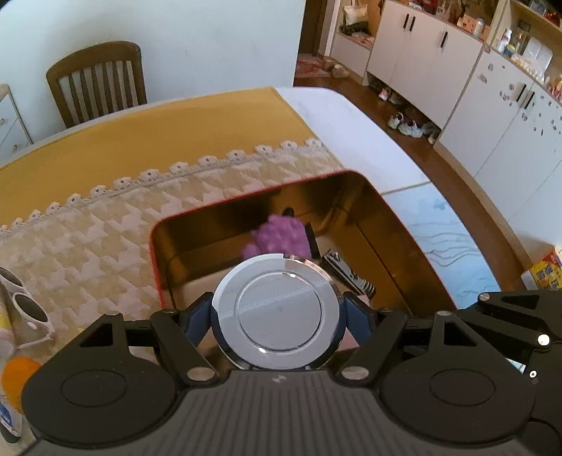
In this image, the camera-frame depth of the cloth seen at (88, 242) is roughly 22 cm.
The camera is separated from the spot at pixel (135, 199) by 25 cm.
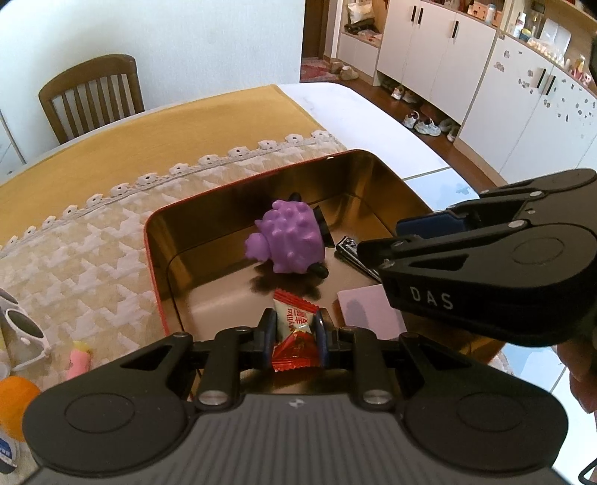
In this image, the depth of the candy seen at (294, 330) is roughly 13 cm.
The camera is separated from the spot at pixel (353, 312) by 18 cm.
